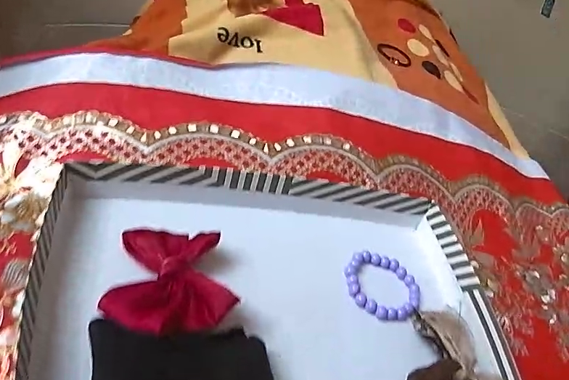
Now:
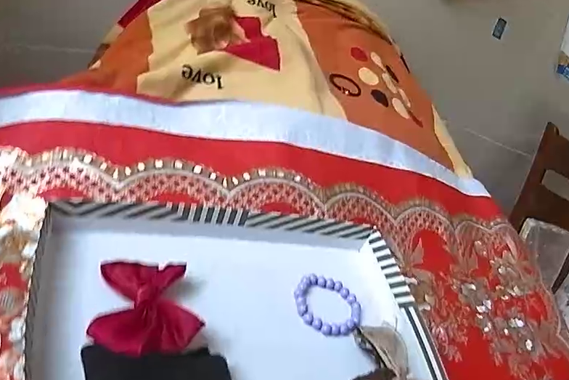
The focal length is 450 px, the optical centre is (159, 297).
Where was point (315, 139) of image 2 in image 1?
[365, 107]
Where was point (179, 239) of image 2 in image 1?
[214, 208]
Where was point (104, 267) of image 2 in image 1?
[126, 235]
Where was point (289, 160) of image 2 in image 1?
[337, 127]
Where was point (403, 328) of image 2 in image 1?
[467, 314]
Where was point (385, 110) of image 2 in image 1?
[437, 82]
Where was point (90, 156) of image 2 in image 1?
[116, 120]
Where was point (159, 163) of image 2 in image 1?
[192, 127]
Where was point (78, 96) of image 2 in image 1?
[104, 58]
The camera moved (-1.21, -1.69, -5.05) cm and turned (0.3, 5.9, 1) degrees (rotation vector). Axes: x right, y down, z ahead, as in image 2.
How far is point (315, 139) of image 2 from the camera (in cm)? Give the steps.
In image 1: (365, 107)
Lens distortion: too large to triangulate
Depth by eye: about 46.7 cm
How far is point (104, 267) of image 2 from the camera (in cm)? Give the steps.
In image 1: (126, 235)
Lens distortion: small
With the camera's turn undone = (126, 235) rotated by (-0.3, -5.9, -1) degrees = (78, 238)
Disparity in y = 238 - 267 = -29 px
Pixels from centre = 238 - 297 = -59 px
Depth = (focal length * move down - pixels from centre * move ahead) / disparity = (450 * (-1.69) - (-59) * (-5.05)) / (-29) = (-760.5 - 297.95) / (-29) = -1058.45 / (-29) = 36.5 cm
